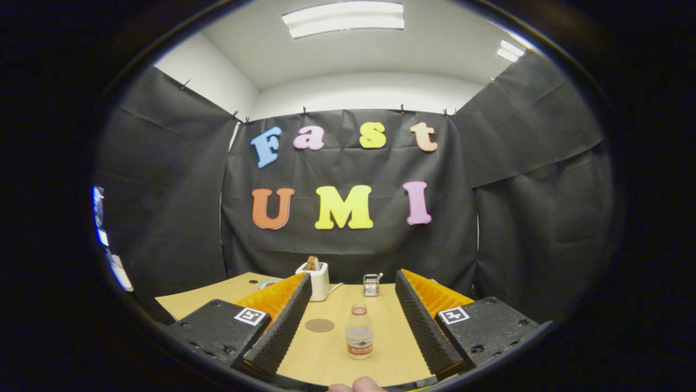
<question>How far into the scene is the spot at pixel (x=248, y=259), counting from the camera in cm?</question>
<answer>The distance from the camera to the spot at pixel (x=248, y=259) is 106.4 cm.</answer>
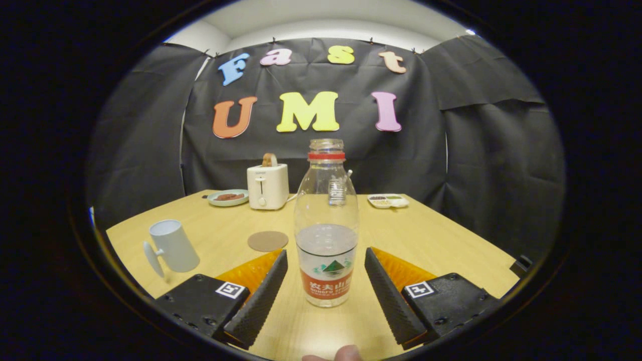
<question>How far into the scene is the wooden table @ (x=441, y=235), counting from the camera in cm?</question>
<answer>The distance from the camera to the wooden table @ (x=441, y=235) is 37.2 cm.</answer>
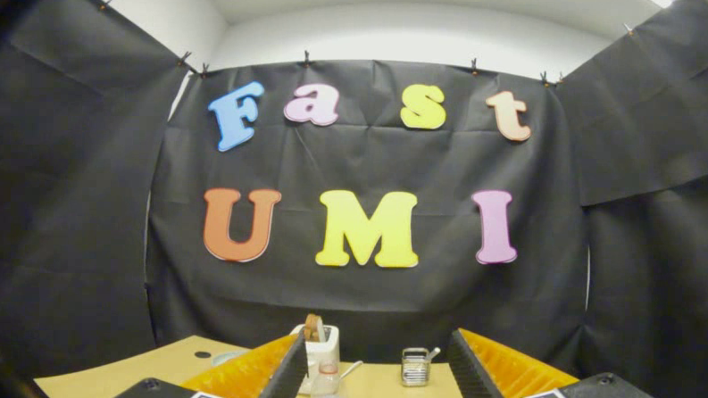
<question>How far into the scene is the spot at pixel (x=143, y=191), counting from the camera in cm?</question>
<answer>The distance from the camera to the spot at pixel (x=143, y=191) is 108.8 cm.</answer>
